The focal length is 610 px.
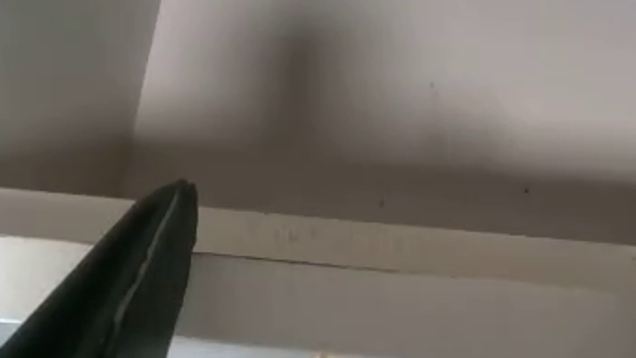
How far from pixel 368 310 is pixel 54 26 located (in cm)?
18.6

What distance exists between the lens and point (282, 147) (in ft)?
0.973

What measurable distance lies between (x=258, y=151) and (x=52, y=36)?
9.6cm

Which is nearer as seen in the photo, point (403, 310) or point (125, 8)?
point (403, 310)

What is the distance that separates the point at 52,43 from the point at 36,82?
19 mm

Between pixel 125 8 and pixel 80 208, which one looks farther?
pixel 125 8

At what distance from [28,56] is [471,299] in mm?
194

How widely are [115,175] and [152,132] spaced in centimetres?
2.8

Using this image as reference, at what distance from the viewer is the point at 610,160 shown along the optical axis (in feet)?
0.908

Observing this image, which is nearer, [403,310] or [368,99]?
[403,310]

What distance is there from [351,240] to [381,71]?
0.166 m

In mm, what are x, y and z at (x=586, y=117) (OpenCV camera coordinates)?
(131, -30, 285)

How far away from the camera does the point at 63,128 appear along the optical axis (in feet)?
0.869

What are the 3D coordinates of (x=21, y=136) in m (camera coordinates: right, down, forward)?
(-0.110, -0.015, 0.242)

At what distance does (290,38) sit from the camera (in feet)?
1.039

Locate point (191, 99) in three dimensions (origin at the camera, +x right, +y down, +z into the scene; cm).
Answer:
(-6.1, -3.9, 31.1)

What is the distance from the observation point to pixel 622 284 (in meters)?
0.142

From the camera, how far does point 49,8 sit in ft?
0.845

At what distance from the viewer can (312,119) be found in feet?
0.982

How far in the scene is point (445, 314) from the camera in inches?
5.70

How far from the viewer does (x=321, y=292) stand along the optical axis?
0.151 meters
